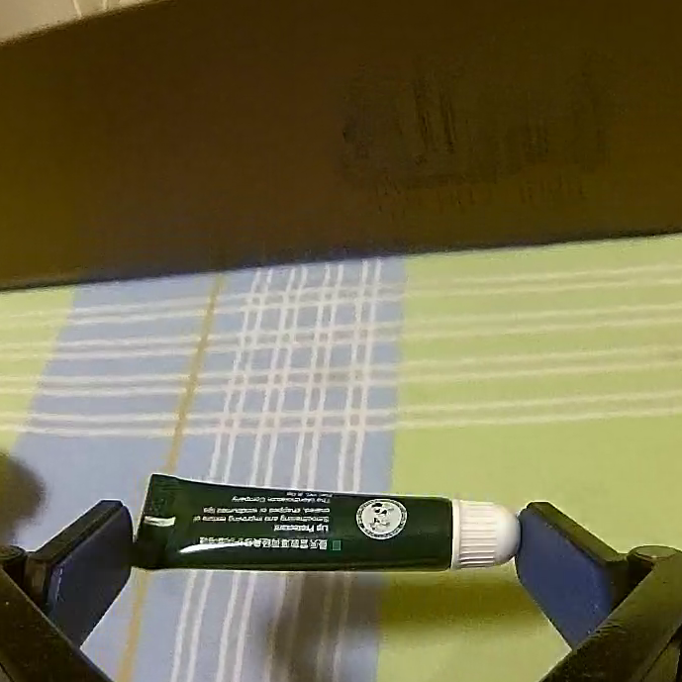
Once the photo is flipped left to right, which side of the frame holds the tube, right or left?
Right.
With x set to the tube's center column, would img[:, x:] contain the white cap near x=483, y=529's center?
Yes.
